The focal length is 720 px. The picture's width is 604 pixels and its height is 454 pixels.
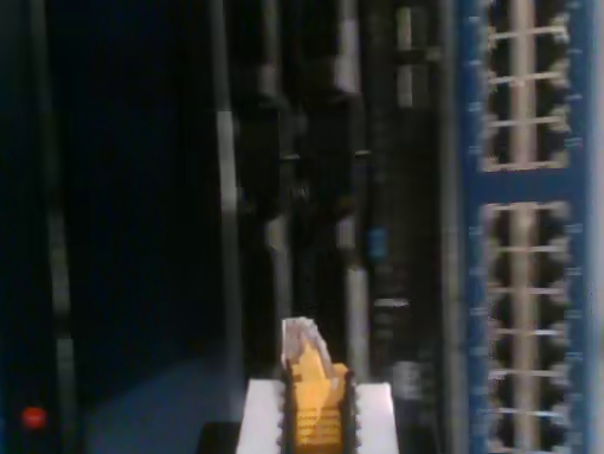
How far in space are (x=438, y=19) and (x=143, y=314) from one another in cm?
17.1

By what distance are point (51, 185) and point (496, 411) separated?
210 millimetres

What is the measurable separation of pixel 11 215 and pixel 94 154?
0.052 metres

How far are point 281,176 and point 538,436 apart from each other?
0.127m

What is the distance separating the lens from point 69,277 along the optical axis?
32.6cm

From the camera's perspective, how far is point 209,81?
0.273 metres

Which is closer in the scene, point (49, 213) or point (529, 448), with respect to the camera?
point (529, 448)

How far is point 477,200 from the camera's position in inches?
9.60

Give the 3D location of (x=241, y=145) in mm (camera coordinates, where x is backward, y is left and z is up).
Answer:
(-268, 22, 30)

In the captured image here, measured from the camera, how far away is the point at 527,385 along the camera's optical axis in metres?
0.244

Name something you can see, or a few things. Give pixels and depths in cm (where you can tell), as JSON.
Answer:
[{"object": "cable", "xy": [316, 416]}, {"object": "blue switch", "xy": [526, 232], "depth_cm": 23.8}]

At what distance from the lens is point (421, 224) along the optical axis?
9.59 inches

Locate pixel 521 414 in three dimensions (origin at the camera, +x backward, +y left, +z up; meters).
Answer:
(-0.246, -0.075, -0.064)

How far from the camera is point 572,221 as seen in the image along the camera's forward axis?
9.13 inches

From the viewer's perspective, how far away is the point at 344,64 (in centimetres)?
24.7

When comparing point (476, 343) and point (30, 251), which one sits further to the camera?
point (30, 251)

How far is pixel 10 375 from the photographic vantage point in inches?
13.30

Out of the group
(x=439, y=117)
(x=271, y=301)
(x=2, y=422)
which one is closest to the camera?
(x=439, y=117)
